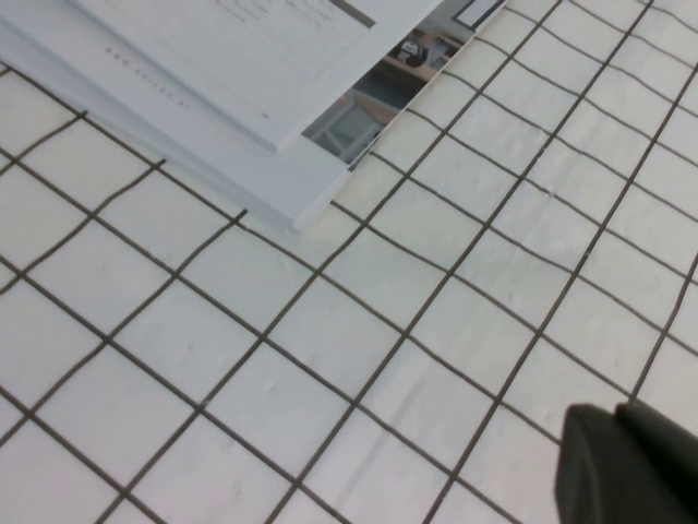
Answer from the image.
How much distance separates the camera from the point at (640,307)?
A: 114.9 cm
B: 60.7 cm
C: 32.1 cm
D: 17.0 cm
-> C
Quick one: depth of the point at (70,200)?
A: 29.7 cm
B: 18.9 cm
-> A
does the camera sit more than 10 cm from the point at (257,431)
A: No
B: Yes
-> B
